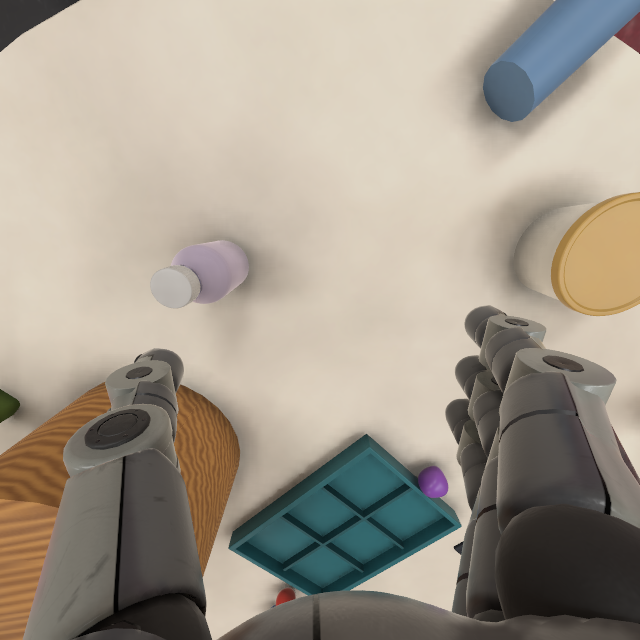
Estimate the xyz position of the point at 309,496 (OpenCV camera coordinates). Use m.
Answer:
(-0.016, 0.276, 0.417)

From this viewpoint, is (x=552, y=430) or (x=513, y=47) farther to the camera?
(x=513, y=47)

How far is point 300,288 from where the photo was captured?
332mm

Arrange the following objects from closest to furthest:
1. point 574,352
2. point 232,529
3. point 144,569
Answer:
point 144,569
point 574,352
point 232,529

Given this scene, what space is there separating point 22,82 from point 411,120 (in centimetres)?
38.6

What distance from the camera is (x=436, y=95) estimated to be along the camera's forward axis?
0.267 metres

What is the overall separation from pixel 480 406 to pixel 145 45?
1.322 ft

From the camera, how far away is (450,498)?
461 millimetres

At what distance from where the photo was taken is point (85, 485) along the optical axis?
70 mm

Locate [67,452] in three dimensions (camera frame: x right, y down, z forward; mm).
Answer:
(-75, 40, 80)

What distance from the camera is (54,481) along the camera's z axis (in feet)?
0.736

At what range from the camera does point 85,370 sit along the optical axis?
1.208 ft

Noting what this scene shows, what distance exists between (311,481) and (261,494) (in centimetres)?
9.9

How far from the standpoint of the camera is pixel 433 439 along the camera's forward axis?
1.366 feet

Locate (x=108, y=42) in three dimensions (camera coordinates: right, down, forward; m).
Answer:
(-0.199, -0.261, 0.250)

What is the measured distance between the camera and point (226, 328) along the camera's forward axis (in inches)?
13.76

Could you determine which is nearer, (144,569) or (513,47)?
(144,569)

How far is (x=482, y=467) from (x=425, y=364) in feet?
0.861

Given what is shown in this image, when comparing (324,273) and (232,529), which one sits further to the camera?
(232,529)

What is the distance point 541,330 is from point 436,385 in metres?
0.297

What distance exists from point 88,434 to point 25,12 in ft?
3.557

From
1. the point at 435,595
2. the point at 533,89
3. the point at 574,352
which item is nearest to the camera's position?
the point at 533,89

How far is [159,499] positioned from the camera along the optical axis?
0.226 feet
